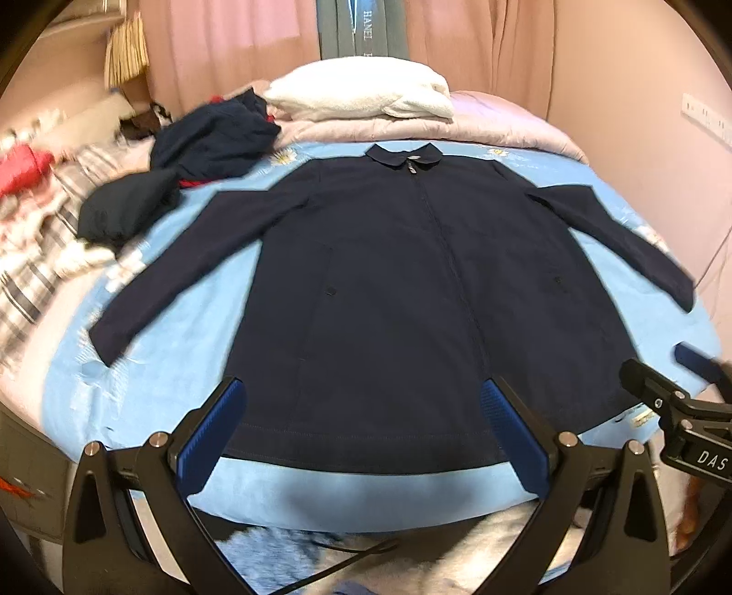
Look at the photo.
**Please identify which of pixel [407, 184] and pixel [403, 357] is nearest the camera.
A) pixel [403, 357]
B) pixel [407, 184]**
A

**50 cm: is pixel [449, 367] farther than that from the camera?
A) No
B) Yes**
A

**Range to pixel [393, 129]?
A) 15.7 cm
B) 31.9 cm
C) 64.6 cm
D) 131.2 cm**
C

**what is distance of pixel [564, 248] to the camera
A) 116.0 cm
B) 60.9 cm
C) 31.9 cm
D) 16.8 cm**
C

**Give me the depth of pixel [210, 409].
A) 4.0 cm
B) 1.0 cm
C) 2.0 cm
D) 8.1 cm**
D

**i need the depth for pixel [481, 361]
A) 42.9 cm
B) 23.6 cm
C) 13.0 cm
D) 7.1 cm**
B

